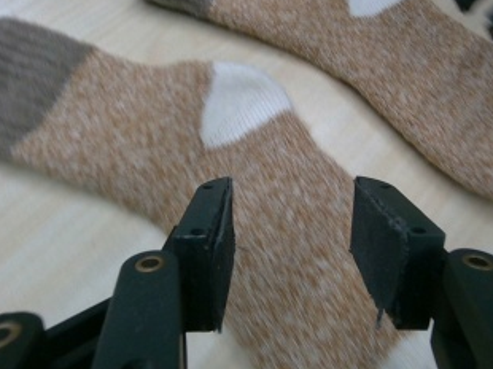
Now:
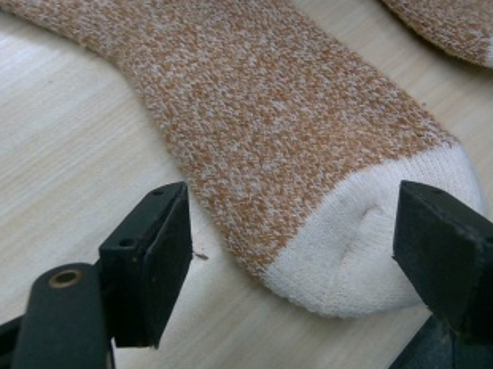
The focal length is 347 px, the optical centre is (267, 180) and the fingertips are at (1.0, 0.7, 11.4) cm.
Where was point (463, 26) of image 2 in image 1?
[478, 164]
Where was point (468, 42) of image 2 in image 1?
[485, 181]
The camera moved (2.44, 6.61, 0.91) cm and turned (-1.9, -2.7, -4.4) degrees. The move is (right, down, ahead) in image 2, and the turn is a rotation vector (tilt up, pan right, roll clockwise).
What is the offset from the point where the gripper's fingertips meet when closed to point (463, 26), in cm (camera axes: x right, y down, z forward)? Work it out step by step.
Same point in image 1: (478, 164)
Lens distortion: small
Corrected for the turn = (478, 164) rotated by (1.9, 2.7, 4.4) degrees = (502, 169)
Parallax in y = 169 − 26 = 143 px
Pixels from centre = 169 − 180 = -11 px
Depth = (focal length × move down − pixels from centre × move ahead) ÷ parallax = (347 × 6.61 − (-11) × 0.91) ÷ 143 = (2293.67 − (-10.01)) ÷ 143 = 2303.68 ÷ 143 = 16.1 cm
Right of the camera = (x − centre x) × depth ÷ focal length = (463 − 267) × 16.1 ÷ 347 = 9.1 cm
Down from the camera = (y − centre y) × depth ÷ focal length = (26 − 180) × 16.1 ÷ 347 = -7.1 cm
From the fingertips = (right, down, depth) − fingertips = (9.1, -7.1, 16.1) − (1.0, 0.7, 11.4) = (8.1, -7.8, 4.7) cm
Would the fingertips close on that exact spot? no
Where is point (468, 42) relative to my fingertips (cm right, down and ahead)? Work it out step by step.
Same point in image 1: (485, 181)
Lens distortion: small
Corrected for the turn = (485, 181) rotated by (1.9, 2.7, 4.4) degrees = (508, 187)
Parallax in y = 187 − 42 = 145 px
Pixels from centre = 187 − 180 = 7 px
Depth = (focal length × move down − pixels from centre × move ahead) ÷ parallax = (347 × 6.61 − 7 × 0.91) ÷ 145 = (2293.67 − 6.37) ÷ 145 = 2287.3 ÷ 145 = 15.8 cm
Right of the camera = (x − centre x) × depth ÷ focal length = (468 − 267) × 15.8 ÷ 347 = 9.2 cm
Down from the camera = (y − centre y) × depth ÷ focal length = (42 − 180) × 15.8 ÷ 347 = -6.3 cm
From the fingertips = (right, down, depth) − fingertips = (9.2, -6.3, 15.8) − (1.0, 0.7, 11.4) = (8.2, -7.0, 4.4) cm
Would the fingertips close on that exact spot? no
